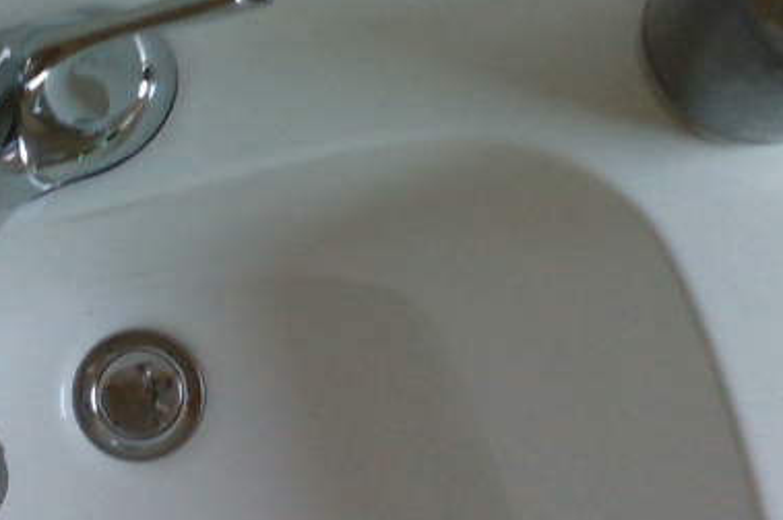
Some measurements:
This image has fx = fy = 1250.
### Before I pick it up, is the drain wider than 3.7 inches?
A) Yes B) No
B

